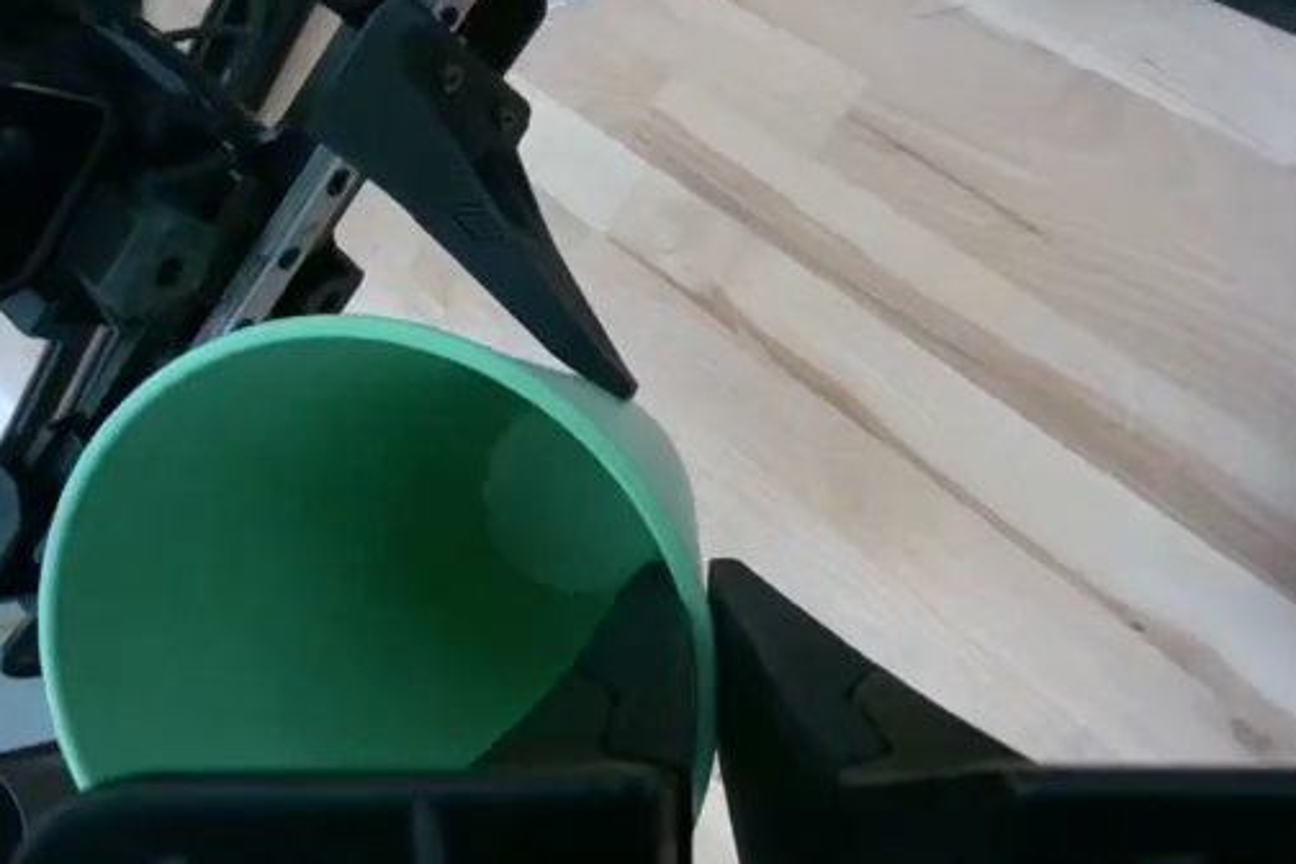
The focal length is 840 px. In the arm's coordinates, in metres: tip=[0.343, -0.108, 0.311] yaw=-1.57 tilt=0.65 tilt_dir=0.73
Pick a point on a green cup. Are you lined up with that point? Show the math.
Green cup: at (371, 505)
Spot straight below the gripper: (951, 569)
Gap right in the picture ≈ -0.074 m
Gap up in the picture ≈ 0.016 m
Picture right, in the arm's axes = (cos(yaw), sin(yaw)) = (cos(-1.57), sin(-1.57)) = (0.001, -1.000)
Picture up, in the arm's axes = (-sin(yaw), cos(yaw)) = (1.000, 0.001)
Move = gap right × picture right + gap up × picture up = -0.074 × (0.001, -1.000) + 0.016 × (1.000, 0.001) = (0.016, 0.074) m
New position = tip + move = (0.343, -0.108) + (0.016, 0.074) = (0.359, -0.034) m
Length of the move = √(0.016² + 0.074²) = 0.076 m
Lined up (within 0.02 m)? 0.076 ≥ 0.02, so no
